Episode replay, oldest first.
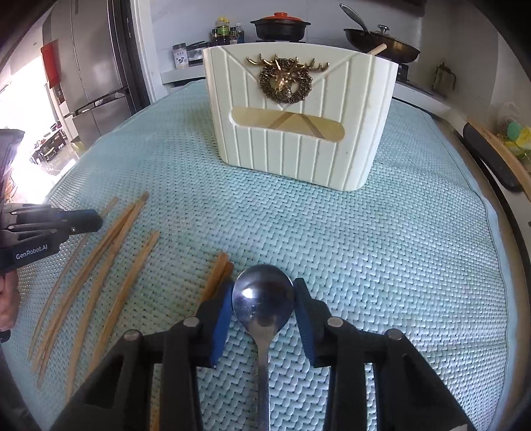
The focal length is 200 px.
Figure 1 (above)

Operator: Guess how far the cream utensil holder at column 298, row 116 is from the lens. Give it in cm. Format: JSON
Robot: {"value_cm": 13.7}
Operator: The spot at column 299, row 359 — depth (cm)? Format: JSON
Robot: {"value_cm": 10.0}
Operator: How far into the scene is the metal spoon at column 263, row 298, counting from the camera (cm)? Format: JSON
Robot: {"value_cm": 10.5}
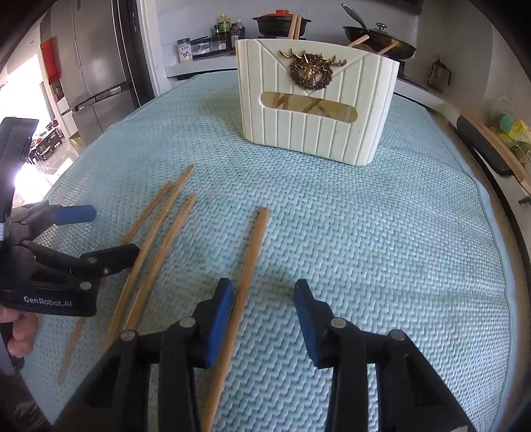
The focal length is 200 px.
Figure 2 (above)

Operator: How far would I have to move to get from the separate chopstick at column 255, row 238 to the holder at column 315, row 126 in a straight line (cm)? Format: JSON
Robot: {"value_cm": 12.8}
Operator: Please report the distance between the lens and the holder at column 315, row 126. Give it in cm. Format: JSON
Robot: {"value_cm": 18.1}
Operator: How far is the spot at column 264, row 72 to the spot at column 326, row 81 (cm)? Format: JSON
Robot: {"value_cm": 5.8}
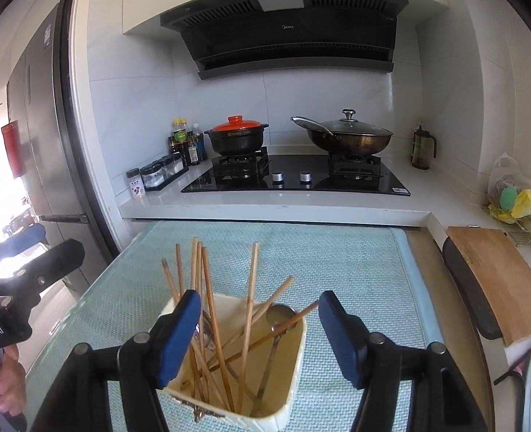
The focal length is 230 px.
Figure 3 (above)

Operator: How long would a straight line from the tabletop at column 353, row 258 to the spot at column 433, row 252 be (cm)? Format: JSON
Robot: {"value_cm": 22.8}
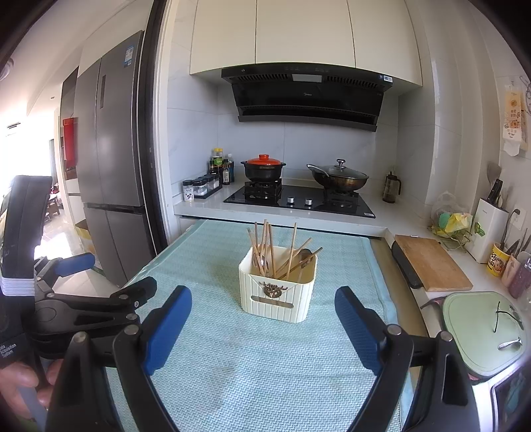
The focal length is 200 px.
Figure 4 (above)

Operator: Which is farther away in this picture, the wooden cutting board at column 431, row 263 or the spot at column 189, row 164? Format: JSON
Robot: {"value": "spot at column 189, row 164"}
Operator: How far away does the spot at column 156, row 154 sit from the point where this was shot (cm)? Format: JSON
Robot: {"value_cm": 80.6}
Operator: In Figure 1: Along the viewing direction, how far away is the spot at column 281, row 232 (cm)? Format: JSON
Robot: {"value_cm": 15.2}
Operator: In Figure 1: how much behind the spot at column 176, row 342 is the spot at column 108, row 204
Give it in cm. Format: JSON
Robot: {"value_cm": 12.3}
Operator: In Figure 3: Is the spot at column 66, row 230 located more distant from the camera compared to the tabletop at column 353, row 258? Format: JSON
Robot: {"value": true}
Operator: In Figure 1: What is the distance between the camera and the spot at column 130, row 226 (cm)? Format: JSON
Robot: {"value_cm": 16.4}
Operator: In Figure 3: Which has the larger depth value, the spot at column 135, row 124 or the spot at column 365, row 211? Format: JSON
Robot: {"value": "spot at column 135, row 124"}
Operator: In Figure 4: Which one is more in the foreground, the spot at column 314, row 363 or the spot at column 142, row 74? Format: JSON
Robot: {"value": "spot at column 314, row 363"}
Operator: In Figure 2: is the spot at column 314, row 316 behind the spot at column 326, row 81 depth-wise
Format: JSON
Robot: {"value": false}
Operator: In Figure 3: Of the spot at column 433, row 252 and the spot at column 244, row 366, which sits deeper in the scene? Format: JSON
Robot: {"value": "spot at column 433, row 252"}
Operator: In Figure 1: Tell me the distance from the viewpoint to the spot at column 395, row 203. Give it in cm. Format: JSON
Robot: {"value_cm": 16.9}
